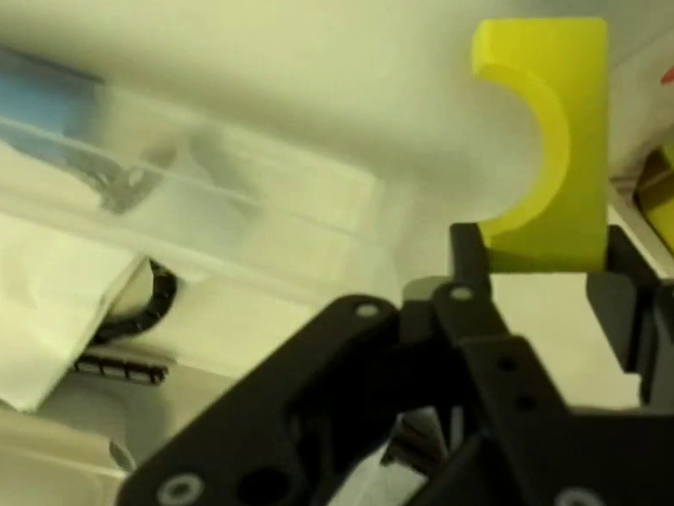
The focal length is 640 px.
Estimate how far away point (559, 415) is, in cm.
8.6
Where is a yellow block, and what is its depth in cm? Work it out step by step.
Pixel: (582, 147)
Opposite edges: (538, 19), (543, 272)
Apparent size = √((543 − 538)² + (272 − 19)²) = 253 px
Real size ≈ 6.2 cm
Depth = focal length × real size ÷ apparent size = 640 × 6.2 ÷ 253 = 15.7 cm
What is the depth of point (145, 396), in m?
0.367
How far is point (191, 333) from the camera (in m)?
0.343
